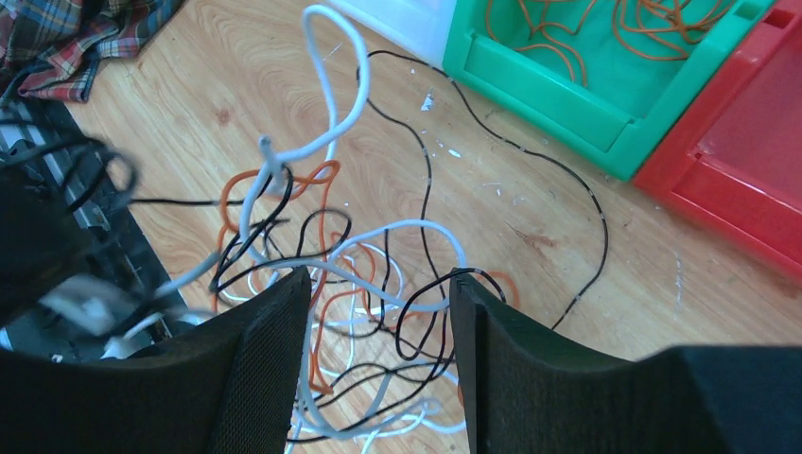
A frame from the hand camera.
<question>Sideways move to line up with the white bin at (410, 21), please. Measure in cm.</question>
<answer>1.4 centimetres right</answer>
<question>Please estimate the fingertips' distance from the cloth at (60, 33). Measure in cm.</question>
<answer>about 43.0 centimetres</answer>
